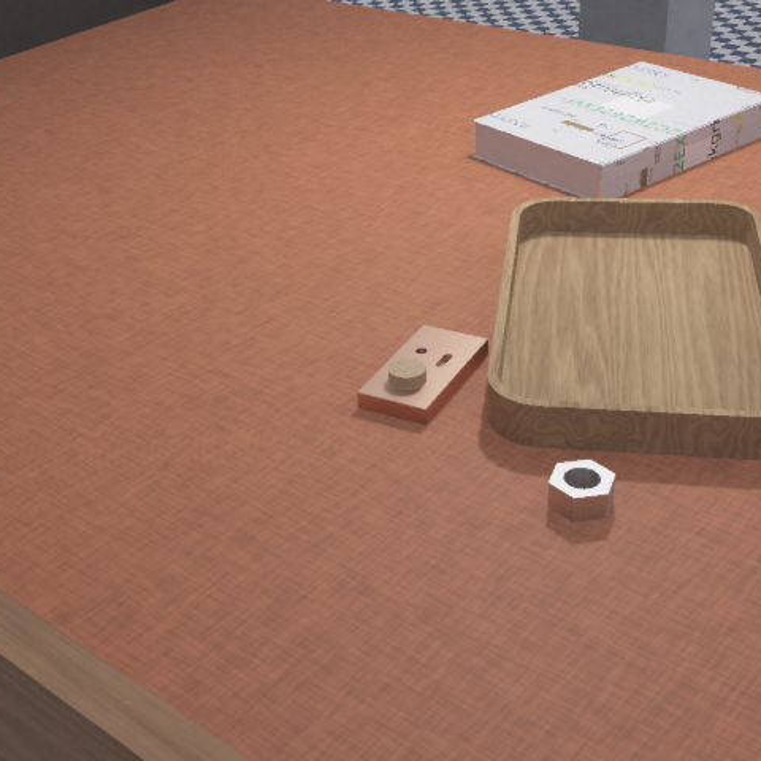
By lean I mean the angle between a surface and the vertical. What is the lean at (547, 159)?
1°.
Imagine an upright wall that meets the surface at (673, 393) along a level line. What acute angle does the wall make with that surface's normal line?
0°.
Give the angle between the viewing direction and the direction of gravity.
58°.
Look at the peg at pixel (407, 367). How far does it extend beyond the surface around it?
1 cm.
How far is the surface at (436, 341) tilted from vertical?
90°.
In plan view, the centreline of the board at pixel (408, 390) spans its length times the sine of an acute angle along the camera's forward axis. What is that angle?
62°.
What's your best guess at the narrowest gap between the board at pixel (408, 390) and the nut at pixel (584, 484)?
10 cm.
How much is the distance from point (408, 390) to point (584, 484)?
13 cm.
